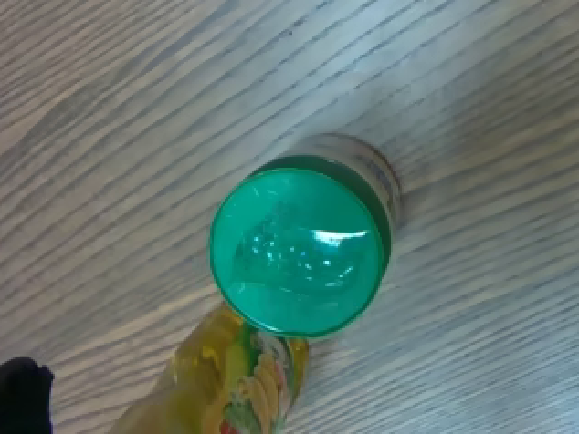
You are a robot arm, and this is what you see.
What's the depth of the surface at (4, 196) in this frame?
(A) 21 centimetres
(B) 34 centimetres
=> B
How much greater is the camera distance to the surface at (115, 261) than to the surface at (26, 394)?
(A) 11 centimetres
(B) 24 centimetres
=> B
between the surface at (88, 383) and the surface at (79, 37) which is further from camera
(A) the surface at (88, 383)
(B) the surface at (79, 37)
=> A
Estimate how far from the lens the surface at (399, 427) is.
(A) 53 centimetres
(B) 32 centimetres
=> B
